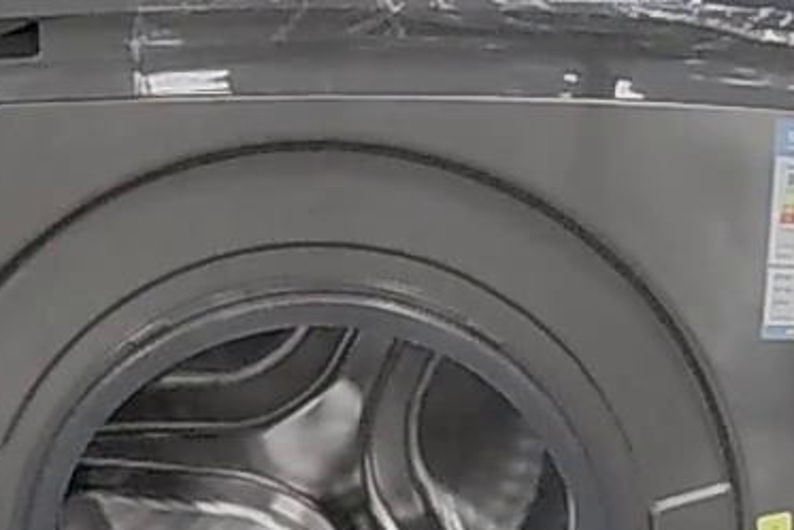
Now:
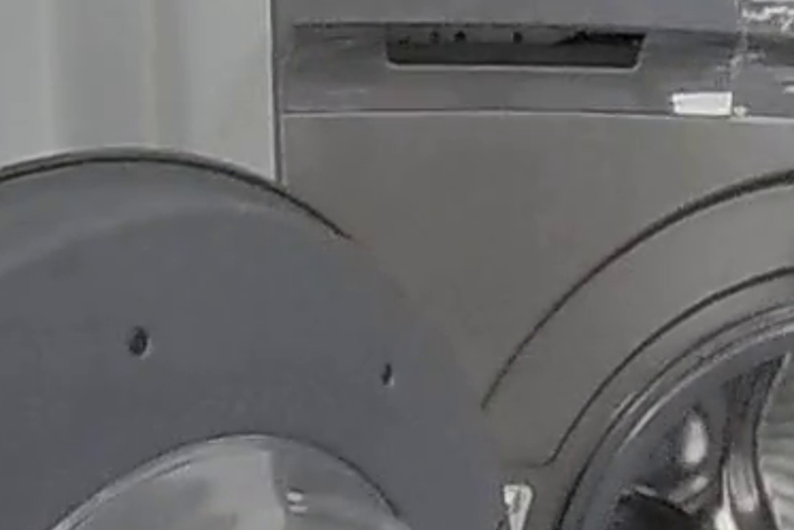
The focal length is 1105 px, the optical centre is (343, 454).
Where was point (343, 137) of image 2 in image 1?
out of view
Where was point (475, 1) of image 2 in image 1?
out of view
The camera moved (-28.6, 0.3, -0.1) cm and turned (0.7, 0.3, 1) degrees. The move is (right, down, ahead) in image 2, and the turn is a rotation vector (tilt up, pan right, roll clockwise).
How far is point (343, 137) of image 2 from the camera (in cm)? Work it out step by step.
Match in image 1: out of view, so can't triangulate
Depth ≈ 50.1 cm
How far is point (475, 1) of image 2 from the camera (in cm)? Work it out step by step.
Match in image 1: out of view, so can't triangulate
Depth ≈ 47.7 cm
